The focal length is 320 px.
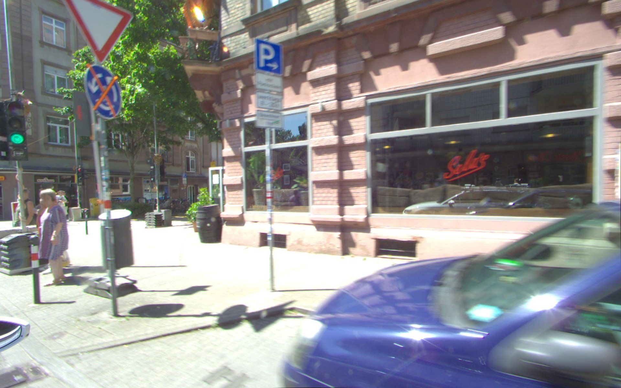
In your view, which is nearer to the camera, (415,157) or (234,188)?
(234,188)

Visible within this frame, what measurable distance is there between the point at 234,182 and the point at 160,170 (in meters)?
9.40

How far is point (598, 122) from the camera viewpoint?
14.8 feet

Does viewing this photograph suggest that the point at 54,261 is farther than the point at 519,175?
No

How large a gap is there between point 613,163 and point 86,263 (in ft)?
30.7

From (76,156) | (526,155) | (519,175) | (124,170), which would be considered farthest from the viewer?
(124,170)

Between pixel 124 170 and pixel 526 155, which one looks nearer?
pixel 526 155

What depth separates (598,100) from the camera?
4.51 metres

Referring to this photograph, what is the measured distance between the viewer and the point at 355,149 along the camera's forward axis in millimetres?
6497

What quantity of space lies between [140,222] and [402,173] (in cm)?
1465

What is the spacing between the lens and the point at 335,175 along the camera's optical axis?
6.71 m

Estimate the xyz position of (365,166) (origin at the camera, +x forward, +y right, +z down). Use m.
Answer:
(6.69, 1.16, -0.69)

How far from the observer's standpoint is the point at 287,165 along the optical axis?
13.5m

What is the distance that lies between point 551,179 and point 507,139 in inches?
121

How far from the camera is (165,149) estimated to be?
25.7m

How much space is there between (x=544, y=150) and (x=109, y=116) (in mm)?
10754

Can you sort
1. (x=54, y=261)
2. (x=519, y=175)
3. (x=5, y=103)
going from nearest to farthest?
(x=54, y=261) < (x=5, y=103) < (x=519, y=175)

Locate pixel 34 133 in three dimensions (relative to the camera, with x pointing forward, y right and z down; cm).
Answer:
(2239, -1951, -449)

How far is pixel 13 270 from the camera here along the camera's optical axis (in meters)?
6.26

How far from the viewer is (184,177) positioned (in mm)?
30451

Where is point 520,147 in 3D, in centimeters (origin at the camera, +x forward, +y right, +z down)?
(883, 583, -139)

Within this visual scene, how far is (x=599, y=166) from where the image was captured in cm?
446

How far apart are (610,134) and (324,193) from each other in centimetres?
463
